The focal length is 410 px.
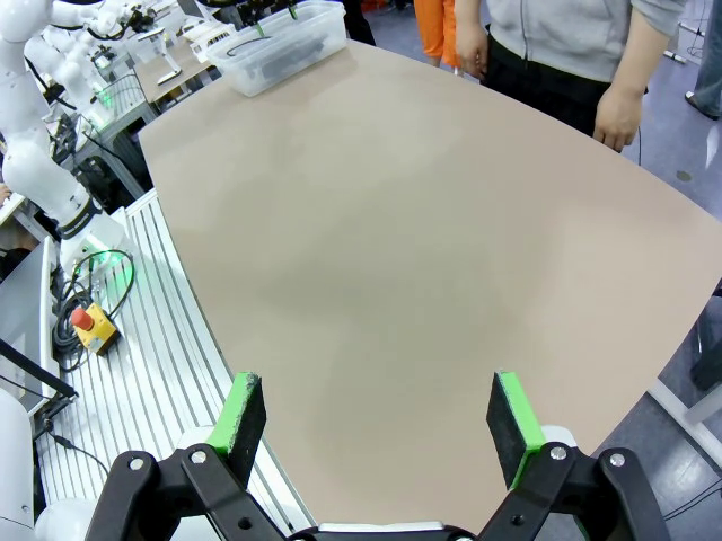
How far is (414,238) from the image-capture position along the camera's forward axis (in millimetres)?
500

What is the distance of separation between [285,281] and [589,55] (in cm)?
68.4

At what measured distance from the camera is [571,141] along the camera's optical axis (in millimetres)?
532

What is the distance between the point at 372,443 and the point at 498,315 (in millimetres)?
183

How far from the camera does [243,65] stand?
2.568 ft

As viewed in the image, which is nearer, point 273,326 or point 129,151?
point 273,326

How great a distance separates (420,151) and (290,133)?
267 millimetres

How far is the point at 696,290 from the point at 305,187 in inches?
21.91

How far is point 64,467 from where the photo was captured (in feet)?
1.922

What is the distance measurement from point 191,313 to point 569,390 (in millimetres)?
643

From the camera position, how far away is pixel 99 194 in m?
2.214

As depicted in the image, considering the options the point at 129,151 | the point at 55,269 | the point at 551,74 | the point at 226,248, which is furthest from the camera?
the point at 129,151

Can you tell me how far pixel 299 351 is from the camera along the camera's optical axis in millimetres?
450

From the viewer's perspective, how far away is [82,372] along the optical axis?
2.358ft

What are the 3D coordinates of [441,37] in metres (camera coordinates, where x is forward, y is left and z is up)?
(1.801, -0.405, 1.227)

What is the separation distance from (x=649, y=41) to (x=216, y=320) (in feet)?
2.657

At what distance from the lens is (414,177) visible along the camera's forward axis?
56.5 cm

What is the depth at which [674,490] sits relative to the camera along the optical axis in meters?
0.842

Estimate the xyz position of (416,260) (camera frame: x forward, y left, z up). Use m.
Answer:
(0.480, -0.065, 0.022)

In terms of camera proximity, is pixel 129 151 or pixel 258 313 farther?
pixel 129 151

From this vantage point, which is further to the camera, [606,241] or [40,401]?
[40,401]

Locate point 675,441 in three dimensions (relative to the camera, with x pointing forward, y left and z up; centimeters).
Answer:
(92.4, -96.6, -49.9)

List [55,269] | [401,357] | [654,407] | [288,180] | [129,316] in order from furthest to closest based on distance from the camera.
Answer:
[654,407] > [55,269] > [129,316] > [288,180] > [401,357]
